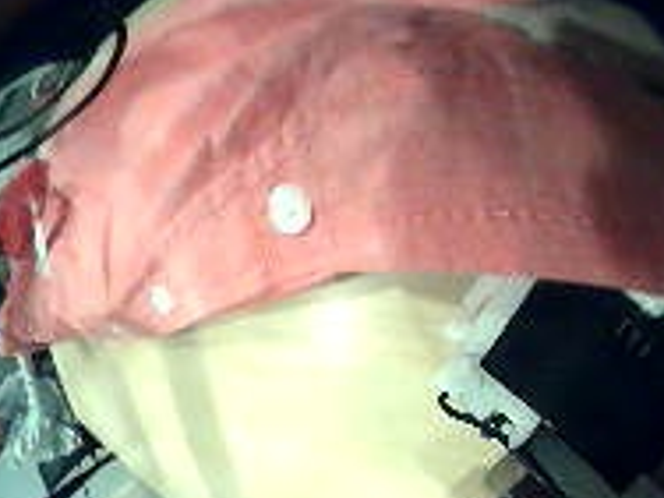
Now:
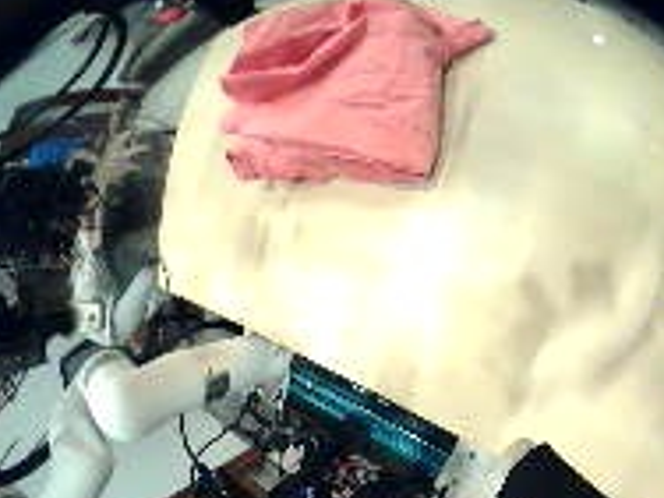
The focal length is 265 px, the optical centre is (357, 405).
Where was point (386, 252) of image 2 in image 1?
[155, 417]
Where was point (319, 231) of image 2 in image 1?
[113, 391]
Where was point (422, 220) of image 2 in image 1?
[154, 376]
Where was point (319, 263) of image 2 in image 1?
[129, 424]
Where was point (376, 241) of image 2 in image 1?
[143, 405]
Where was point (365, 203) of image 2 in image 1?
[118, 358]
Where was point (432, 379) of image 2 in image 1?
out of view
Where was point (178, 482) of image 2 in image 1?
out of view
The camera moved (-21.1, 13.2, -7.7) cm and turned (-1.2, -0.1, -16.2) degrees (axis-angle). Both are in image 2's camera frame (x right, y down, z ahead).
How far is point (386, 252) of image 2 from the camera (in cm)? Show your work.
Same point in image 1: (155, 417)
Lens distortion: too large to triangulate
Depth by eye ≈ 28.1 cm
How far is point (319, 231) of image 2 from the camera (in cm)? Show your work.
Same point in image 1: (113, 391)
Lens distortion: too large to triangulate
Depth by eye ≈ 31.0 cm
